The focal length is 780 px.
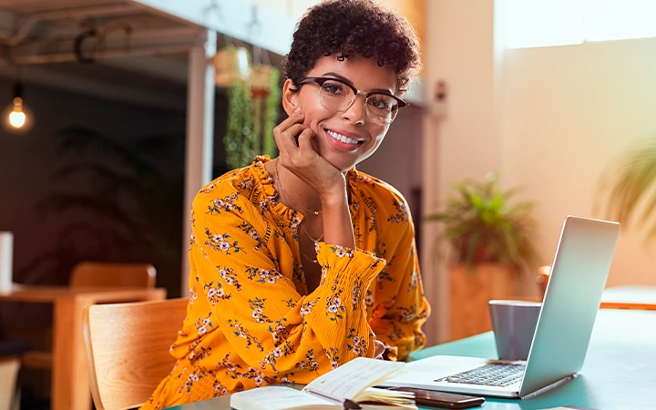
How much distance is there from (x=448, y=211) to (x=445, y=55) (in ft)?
4.97

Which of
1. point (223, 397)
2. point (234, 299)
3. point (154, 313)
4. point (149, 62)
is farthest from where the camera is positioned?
point (149, 62)

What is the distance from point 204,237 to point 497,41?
5.72m

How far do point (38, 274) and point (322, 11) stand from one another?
4.35 meters

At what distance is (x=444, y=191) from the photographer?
6855mm

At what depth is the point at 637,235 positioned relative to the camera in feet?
20.1

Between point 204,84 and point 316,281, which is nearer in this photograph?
point 316,281

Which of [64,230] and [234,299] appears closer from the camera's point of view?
[234,299]

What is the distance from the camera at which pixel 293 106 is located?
152cm

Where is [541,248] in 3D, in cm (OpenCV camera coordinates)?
(177, 36, 651)

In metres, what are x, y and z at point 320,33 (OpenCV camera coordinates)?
(-0.01, -0.31, 1.44)

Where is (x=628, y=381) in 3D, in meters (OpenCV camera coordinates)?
(0.49, 0.29, 1.28)

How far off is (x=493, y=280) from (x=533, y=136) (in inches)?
56.7

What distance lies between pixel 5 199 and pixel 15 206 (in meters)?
0.08

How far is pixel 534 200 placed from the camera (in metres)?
6.56

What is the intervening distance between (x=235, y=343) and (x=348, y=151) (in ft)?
1.32

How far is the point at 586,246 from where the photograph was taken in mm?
1177

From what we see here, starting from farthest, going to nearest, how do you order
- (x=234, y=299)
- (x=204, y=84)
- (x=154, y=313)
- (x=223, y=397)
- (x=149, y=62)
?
(x=149, y=62), (x=204, y=84), (x=154, y=313), (x=234, y=299), (x=223, y=397)

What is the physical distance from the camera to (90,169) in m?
5.43

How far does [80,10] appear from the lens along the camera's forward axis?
4.59 m

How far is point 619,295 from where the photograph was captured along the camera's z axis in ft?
10.2

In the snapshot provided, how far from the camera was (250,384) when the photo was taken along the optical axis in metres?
1.33

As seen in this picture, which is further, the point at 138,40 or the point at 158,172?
the point at 158,172
